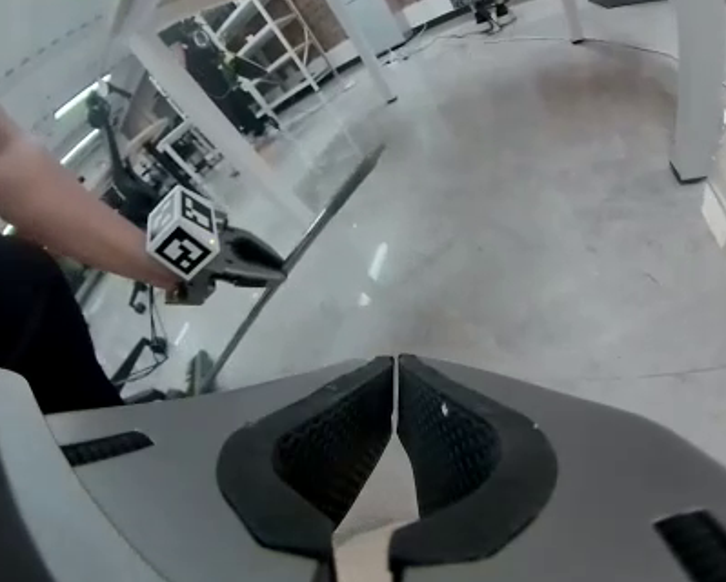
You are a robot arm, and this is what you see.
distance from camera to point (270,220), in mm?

1053 millimetres from the camera.

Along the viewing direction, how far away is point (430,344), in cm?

Close to 42.6 centimetres.

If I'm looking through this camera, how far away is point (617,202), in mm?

I'd say 329 millimetres.

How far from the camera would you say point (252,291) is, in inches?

Looks like 32.1 inches.

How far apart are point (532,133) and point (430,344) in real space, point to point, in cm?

The distance is about 55.2 centimetres.

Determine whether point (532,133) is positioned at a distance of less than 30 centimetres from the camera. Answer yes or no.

No.

